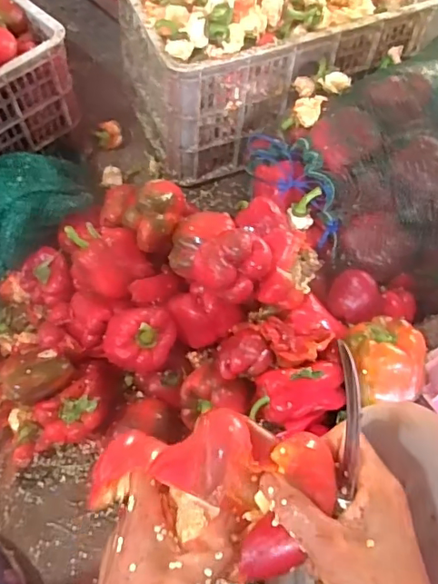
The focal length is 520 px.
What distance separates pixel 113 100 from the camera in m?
1.213

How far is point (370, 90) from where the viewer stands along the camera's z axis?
2.755ft

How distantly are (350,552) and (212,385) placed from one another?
1.379 feet

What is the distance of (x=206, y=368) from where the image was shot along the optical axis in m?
0.727

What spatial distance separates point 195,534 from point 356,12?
2.870 feet

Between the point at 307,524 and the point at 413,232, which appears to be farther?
the point at 413,232

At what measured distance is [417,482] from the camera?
40.5 centimetres

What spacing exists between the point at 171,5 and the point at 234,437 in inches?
30.28

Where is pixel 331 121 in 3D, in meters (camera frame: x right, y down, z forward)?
(0.178, -0.272, 0.838)

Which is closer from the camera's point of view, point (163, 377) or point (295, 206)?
point (163, 377)

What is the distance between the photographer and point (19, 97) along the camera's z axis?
863 millimetres

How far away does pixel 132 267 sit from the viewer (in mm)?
755

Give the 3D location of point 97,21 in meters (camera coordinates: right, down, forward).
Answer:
(-0.307, -0.686, 1.302)

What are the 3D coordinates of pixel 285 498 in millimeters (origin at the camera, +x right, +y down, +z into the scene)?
(39, 120, 310)

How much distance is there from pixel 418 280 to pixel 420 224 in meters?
0.148

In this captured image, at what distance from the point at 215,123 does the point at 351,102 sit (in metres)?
0.234

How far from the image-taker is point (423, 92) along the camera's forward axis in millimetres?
819

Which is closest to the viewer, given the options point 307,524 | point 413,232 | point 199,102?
point 307,524

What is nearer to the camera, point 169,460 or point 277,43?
point 169,460

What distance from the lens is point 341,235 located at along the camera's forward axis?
0.814 metres

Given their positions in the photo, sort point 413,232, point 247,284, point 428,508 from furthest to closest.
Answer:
point 413,232 > point 247,284 > point 428,508

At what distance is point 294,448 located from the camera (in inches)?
11.77

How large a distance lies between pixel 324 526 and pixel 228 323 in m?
0.476
